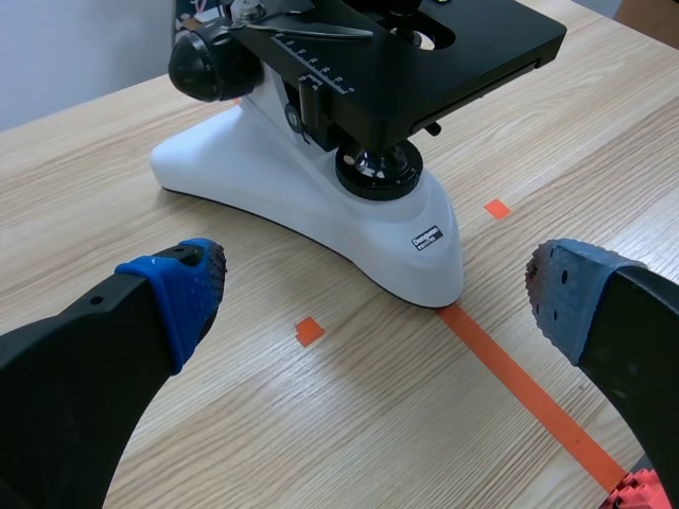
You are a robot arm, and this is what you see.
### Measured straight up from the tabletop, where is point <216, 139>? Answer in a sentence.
It's 5.5 centimeters up.

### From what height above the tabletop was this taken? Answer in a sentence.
The camera is at 29.7 centimeters.

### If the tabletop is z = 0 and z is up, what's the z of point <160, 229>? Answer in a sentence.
Its height is 0.0 centimeters.

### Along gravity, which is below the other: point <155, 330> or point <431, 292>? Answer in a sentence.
It's point <431, 292>.

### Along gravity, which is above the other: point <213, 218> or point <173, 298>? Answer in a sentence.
Point <173, 298> is higher.

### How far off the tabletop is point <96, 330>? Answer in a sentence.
Its height is 22.8 centimeters.

